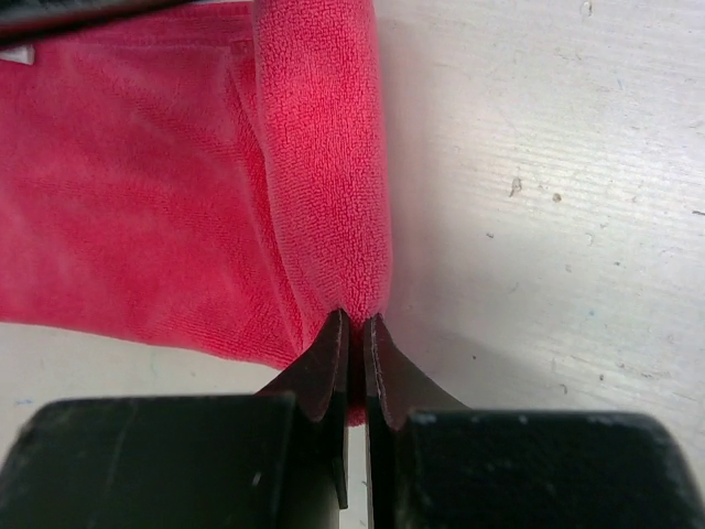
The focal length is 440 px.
After going 10 centimeters forward, am I still short of the red-pink towel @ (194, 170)?
no

Need the left-right offset of the red-pink towel wrt the fingertips. Use a full sentence.
Laterally, the red-pink towel lies away from the gripper tips by 7 centimeters to the left.

